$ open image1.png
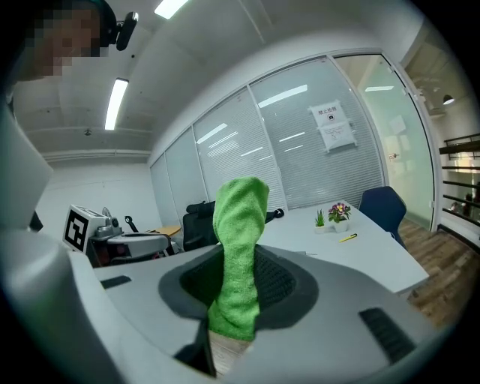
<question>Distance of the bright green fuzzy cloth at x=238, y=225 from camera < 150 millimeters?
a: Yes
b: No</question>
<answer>a</answer>
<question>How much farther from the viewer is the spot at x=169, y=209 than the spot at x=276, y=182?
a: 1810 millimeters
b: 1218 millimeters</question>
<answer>b</answer>
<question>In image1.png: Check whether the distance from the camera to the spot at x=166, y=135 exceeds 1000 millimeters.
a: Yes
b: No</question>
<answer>a</answer>
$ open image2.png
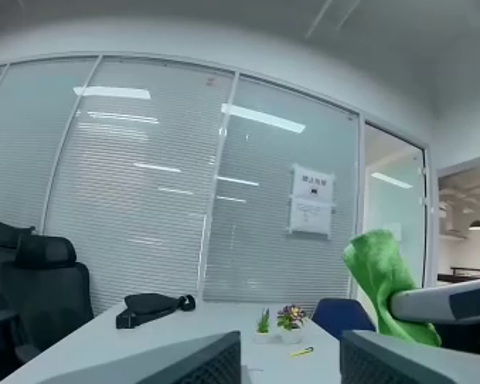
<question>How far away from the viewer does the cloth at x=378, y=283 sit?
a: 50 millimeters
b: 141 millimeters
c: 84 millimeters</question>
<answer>b</answer>
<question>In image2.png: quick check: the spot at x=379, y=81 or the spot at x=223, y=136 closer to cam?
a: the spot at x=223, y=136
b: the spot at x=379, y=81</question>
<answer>a</answer>
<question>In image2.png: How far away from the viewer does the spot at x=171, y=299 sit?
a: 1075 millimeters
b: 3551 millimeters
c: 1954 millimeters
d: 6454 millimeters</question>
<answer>a</answer>
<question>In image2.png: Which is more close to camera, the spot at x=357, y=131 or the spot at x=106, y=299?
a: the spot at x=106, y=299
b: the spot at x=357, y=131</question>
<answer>a</answer>
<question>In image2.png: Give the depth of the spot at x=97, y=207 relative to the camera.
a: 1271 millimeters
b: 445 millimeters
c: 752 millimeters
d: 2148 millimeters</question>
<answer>a</answer>
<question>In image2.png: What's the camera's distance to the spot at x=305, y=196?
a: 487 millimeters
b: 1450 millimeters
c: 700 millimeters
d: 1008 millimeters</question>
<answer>b</answer>
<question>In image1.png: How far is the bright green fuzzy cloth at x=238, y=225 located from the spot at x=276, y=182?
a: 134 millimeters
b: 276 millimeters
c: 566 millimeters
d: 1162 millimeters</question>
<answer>d</answer>
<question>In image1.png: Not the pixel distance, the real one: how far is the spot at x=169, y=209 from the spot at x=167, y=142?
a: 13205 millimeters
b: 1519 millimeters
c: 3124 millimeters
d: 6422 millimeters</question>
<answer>b</answer>
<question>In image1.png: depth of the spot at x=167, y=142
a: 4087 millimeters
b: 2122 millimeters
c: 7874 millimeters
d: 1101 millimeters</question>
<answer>b</answer>
